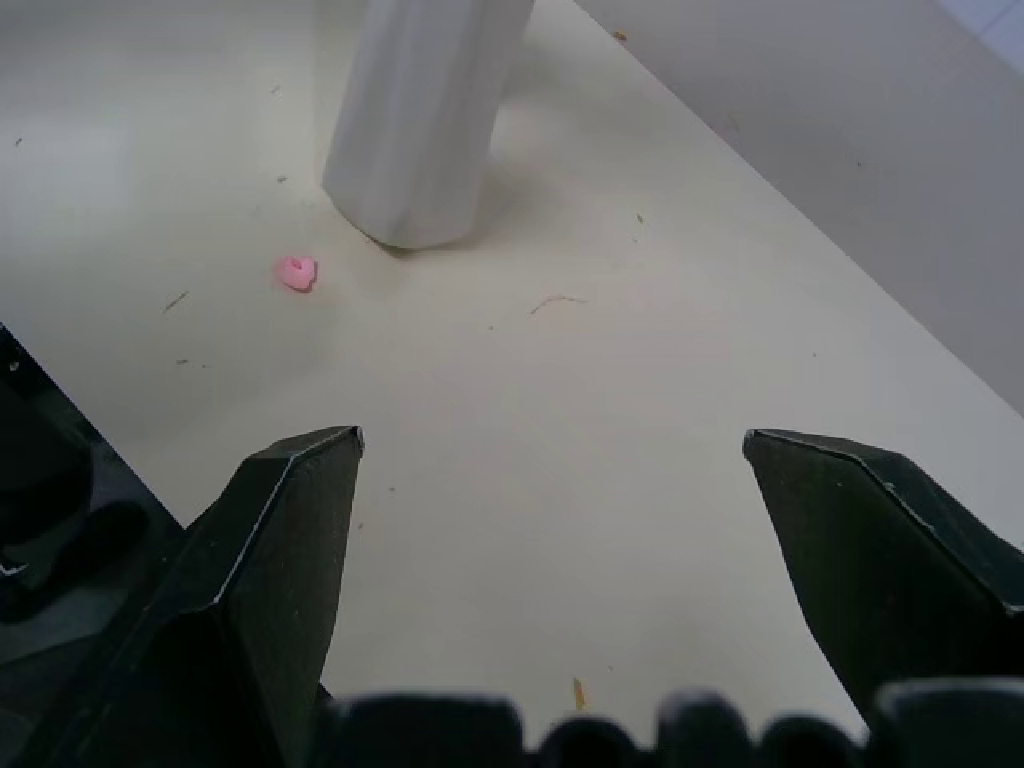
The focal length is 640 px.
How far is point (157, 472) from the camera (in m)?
0.230
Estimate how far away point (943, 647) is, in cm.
6.3
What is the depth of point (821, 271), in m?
0.411
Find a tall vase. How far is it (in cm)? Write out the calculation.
Position in the image: (420, 111)
Opposite edges: (345, 90), (491, 132)
Apparent size = √((491 - 345)² + (132 - 90)²) = 152 px
True size ≈ 6.1 cm
Distance from the camera = focal length · true size / apparent size = 640 · 6.1 / 152 = 25.7 cm
